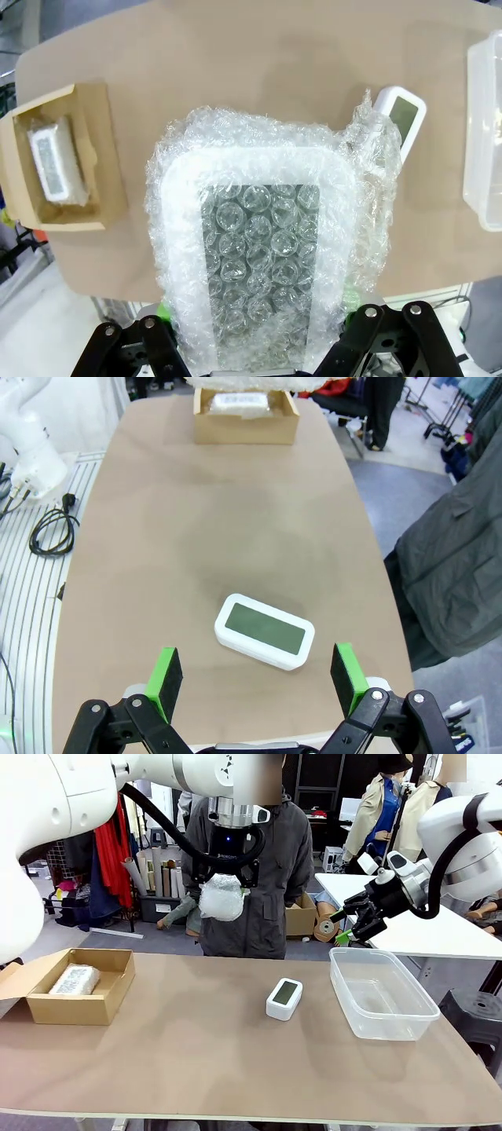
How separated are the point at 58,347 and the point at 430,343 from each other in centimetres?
194.9

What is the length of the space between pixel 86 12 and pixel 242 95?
1.485 metres

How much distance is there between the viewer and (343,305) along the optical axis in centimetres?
10.0

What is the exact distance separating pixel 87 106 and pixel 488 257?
851 millimetres

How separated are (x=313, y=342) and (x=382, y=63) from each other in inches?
16.93

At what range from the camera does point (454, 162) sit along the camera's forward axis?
1.393ft

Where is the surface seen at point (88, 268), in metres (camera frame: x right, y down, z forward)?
(-0.385, 0.176, 0.576)

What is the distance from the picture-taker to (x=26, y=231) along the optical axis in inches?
59.67

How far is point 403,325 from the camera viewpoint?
88 mm

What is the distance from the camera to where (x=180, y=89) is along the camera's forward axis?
1.421 feet

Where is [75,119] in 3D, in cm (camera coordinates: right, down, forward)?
(-34.1, -14.2, 46.0)

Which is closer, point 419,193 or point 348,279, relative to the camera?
point 348,279

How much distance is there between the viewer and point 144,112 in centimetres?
45.0

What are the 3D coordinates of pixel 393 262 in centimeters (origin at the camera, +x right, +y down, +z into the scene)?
(27.4, 13.6, 50.0)

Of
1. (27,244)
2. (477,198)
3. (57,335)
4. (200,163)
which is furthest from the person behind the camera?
(27,244)

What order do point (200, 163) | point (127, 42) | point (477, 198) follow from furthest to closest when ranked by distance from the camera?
point (127, 42) > point (477, 198) > point (200, 163)

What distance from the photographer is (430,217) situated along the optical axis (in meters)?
0.463

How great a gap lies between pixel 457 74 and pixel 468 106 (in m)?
0.060

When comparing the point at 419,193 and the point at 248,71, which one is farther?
the point at 419,193

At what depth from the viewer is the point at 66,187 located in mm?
449

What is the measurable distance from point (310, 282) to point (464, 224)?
0.545 m

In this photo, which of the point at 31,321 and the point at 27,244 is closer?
the point at 31,321

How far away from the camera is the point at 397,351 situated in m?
0.090
